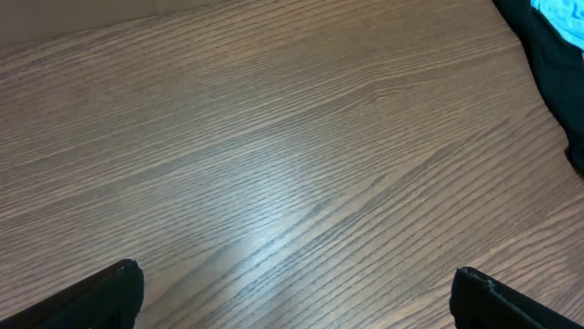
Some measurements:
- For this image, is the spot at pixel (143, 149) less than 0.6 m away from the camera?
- yes
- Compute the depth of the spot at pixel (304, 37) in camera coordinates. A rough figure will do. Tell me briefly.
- The spot at pixel (304, 37) has a depth from the camera of 0.38 m.
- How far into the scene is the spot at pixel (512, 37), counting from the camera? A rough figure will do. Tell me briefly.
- The distance between the lens and the spot at pixel (512, 37) is 0.45 m.
